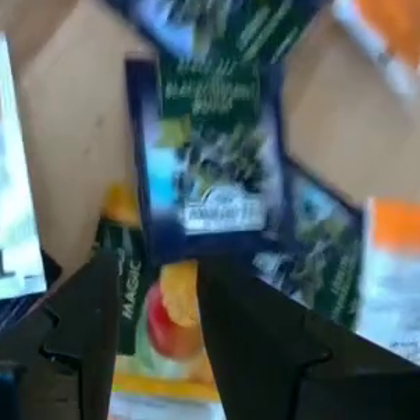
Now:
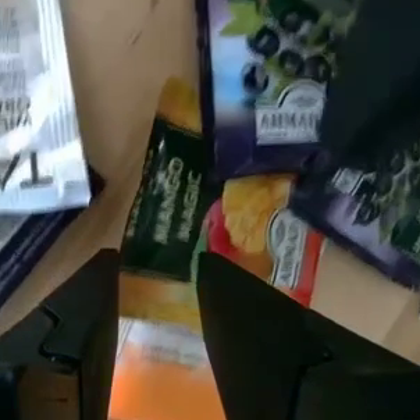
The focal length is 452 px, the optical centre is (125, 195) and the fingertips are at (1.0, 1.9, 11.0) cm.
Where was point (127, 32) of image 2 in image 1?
[77, 148]
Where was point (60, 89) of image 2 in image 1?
[22, 198]
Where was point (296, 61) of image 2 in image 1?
[215, 167]
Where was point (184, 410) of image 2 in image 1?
out of view
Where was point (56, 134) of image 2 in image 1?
[19, 234]
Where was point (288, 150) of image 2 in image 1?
[214, 238]
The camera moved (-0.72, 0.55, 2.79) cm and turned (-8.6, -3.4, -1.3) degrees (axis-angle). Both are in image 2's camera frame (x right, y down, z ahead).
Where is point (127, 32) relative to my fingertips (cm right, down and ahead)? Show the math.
Match in image 1: (77, 148)
Lens distortion: small
With the camera's turn undone = (77, 148) rotated by (8.6, 3.4, 1.3) degrees = (105, 77)
Parallax in y = 77 − 32 = 45 px
Pixels from centre = 77 − 195 = -118 px
Depth = (focal length × move down − pixels from centre × move ahead) ÷ parallax = (452 × 0.55 − (-118) × 2.79) ÷ 45 = (248.6 − (-329.22)) ÷ 45 = 577.82 ÷ 45 = 12.8 cm
Right of the camera = (x − centre x) × depth ÷ focal length = (127 − 125) × 12.8 ÷ 452 = 0.1 cm
Down from the camera = (y − centre y) × depth ÷ focal length = (32 − 195) × 12.8 ÷ 452 = -4.6 cm
From the fingertips = (right, down, depth) − fingertips = (0.1, -4.6, 12.8) − (1.0, 1.9, 11.0) = (-0.9, -6.5, 1.8) cm
Is that point where the fingertips would close? no
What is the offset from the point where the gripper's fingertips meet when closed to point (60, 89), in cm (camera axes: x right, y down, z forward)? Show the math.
Match in image 1: (22, 198)
Lens distortion: small
With the camera's turn undone = (22, 198) rotated by (8.6, 3.4, 1.3) degrees = (50, 128)
Parallax in y = 128 − 89 = 39 px
Pixels from centre = 128 − 195 = -67 px
Depth = (focal length × move down − pixels from centre × move ahead) ÷ parallax = (452 × 0.55 − (-67) × 2.79) ÷ 39 = (248.6 − (-186.93)) ÷ 39 = 435.53 ÷ 39 = 11.2 cm
Right of the camera = (x − centre x) × depth ÷ focal length = (60 − 125) × 11.2 ÷ 452 = -1.6 cm
Down from the camera = (y − centre y) × depth ÷ focal length = (89 − 195) × 11.2 ÷ 452 = -2.6 cm
From the fingertips = (right, down, depth) − fingertips = (-1.6, -2.6, 11.2) − (1.0, 1.9, 11.0) = (-2.6, -4.5, 0.2) cm
Is that point where the fingertips would close? no
